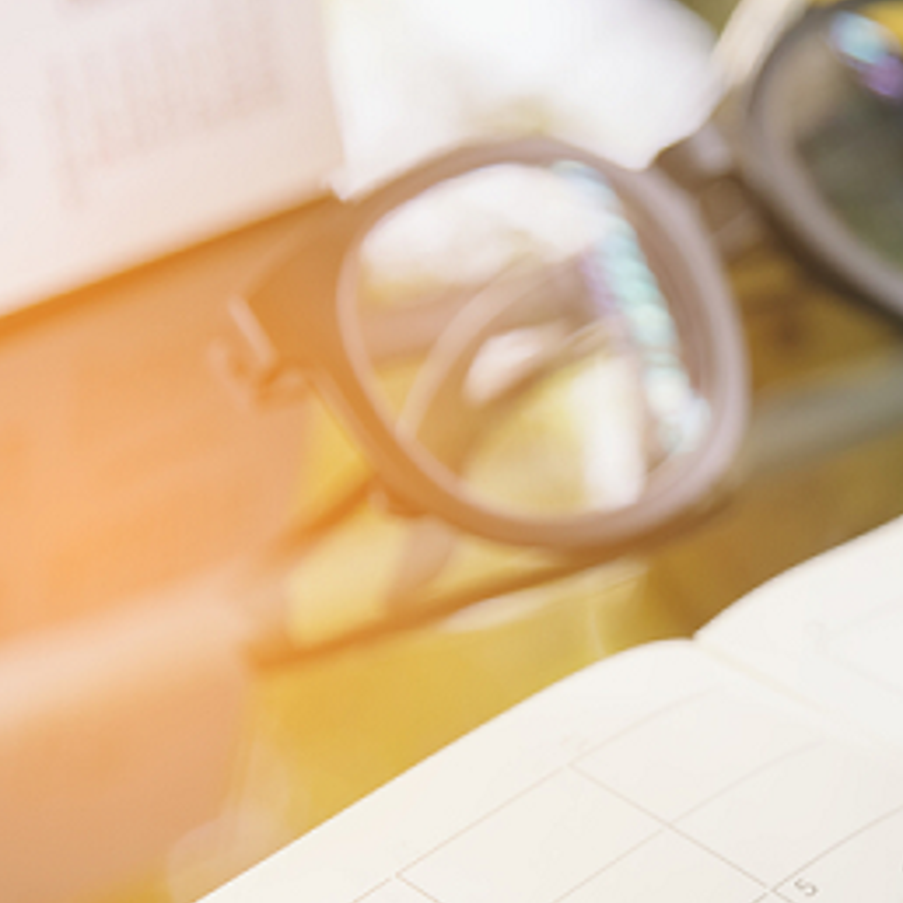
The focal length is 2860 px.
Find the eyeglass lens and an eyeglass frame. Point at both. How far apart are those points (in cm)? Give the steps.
Eyeglass lens: at (523, 341), depth ≈ 41.3 cm
Eyeglass frame: at (680, 264), depth ≈ 40.9 cm
Gap in the image plane ≈ 2.5 cm
Depth gap = 41.3 − 40.9 = 0.4 cm
Total distance = √(gap in the image plane² + depth gap²) = √(2.5² + 0.4²) = 2.5 cm
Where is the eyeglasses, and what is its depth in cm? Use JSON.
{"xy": [628, 288], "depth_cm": 41.4}
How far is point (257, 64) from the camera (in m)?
0.418
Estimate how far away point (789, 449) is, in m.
0.408
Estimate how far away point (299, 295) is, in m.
0.382
